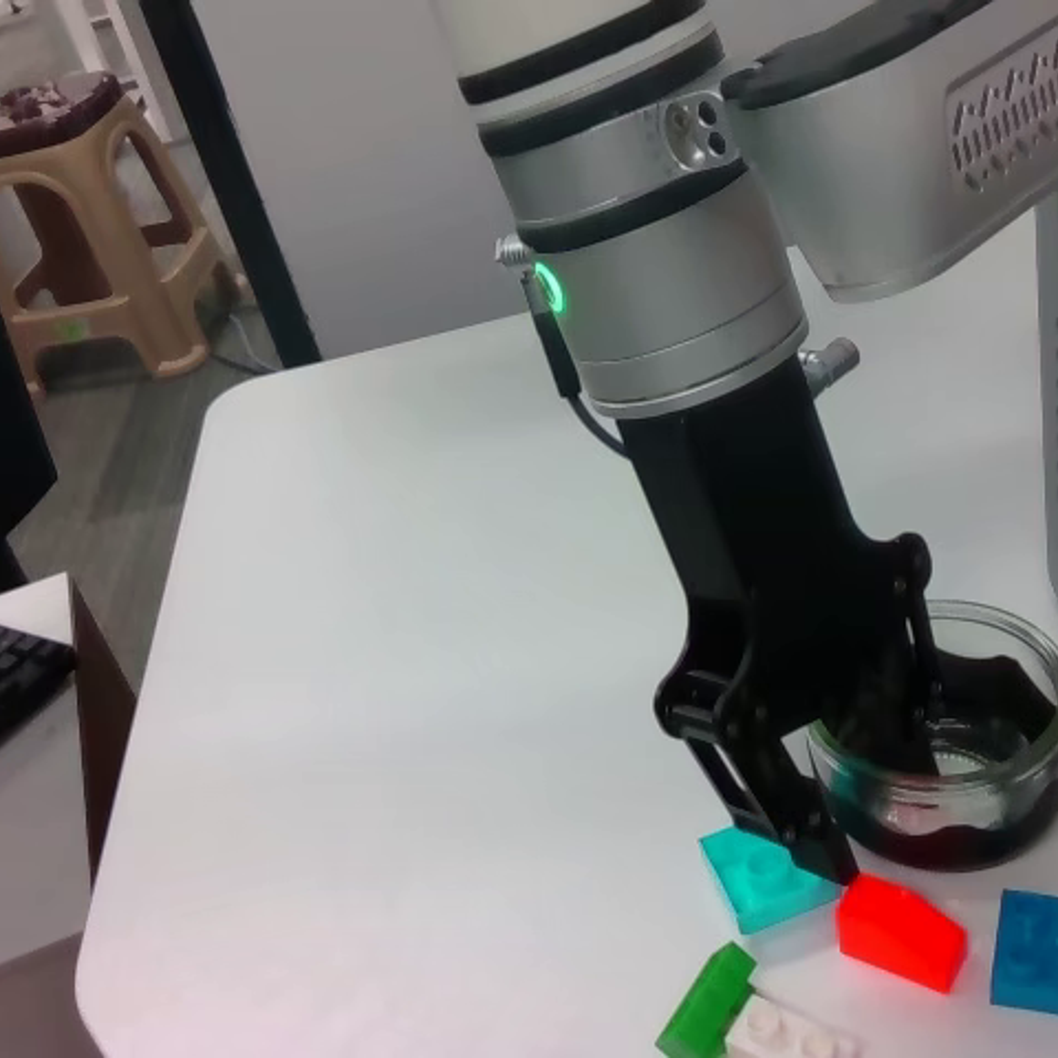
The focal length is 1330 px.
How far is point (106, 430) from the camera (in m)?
2.234
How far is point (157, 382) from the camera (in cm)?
234.0
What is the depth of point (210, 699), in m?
0.523
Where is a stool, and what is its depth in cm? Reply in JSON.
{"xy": [47, 142], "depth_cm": 213.5}
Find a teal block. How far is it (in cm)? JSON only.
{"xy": [765, 891], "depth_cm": 38.7}
